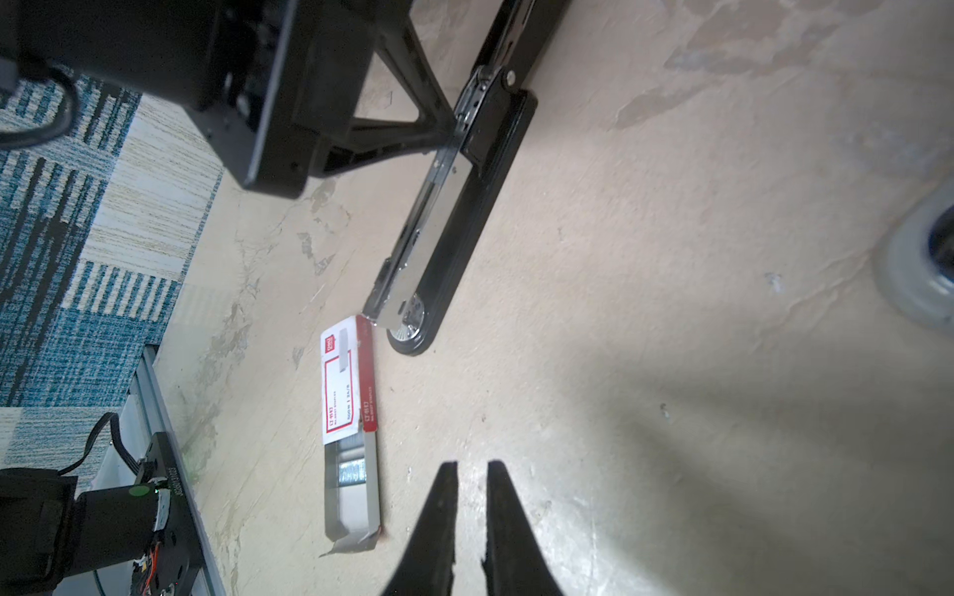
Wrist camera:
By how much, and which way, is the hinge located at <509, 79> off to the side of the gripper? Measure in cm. 2.2 centimetres to the right
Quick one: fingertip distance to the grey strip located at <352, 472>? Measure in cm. 13.1 centimetres
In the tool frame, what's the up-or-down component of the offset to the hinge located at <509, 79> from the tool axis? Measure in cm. 10.2 centimetres up
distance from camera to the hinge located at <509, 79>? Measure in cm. 17.0 centimetres
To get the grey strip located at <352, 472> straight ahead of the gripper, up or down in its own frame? down
